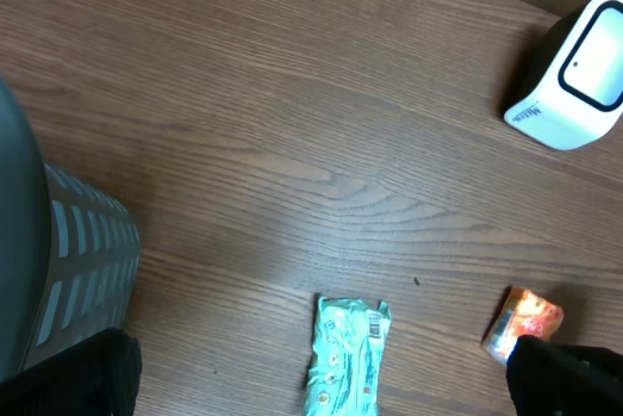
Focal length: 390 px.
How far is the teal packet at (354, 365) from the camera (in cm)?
37.3
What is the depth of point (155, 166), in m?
0.371
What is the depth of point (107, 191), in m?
0.363
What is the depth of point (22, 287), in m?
0.107
